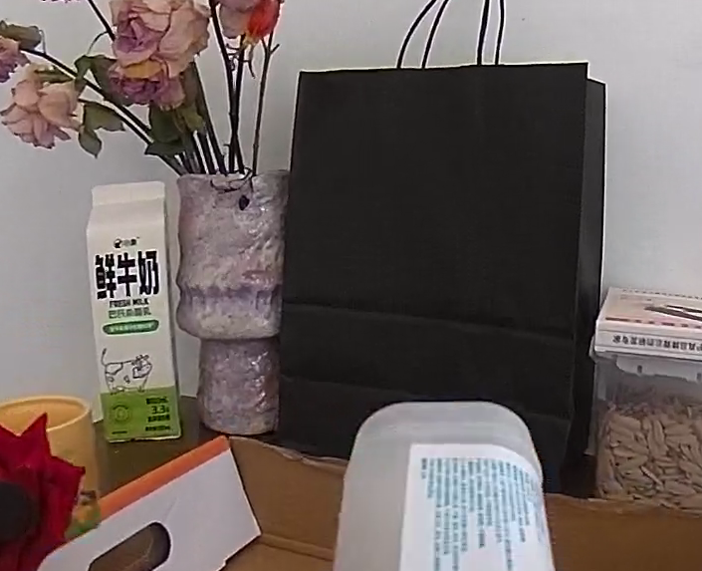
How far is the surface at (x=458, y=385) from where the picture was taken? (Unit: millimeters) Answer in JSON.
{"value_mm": 566}
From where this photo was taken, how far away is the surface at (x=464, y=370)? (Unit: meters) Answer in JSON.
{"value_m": 0.562}
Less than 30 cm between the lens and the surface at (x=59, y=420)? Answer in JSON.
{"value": false}
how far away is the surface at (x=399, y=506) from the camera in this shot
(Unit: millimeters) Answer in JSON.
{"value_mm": 124}
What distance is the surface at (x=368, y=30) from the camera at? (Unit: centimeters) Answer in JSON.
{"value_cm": 69.0}
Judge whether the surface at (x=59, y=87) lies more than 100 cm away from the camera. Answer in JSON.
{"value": false}
